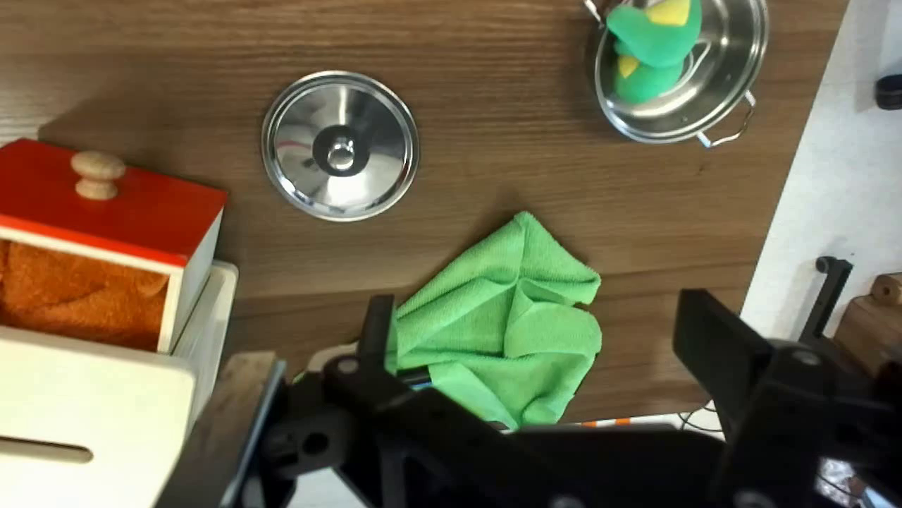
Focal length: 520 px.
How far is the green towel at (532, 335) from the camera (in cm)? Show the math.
Actual size ≈ 14.2 cm
Endpoints: (435, 277), (588, 368)
Apparent size = √((588 − 435)² + (368 − 277)²) = 178 px
Depth = focal length × actual size / apparent size = 520 × 14.2 / 178 = 41.5 cm
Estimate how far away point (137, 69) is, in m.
0.28
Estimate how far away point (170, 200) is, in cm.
28.9
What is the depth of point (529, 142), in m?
0.34
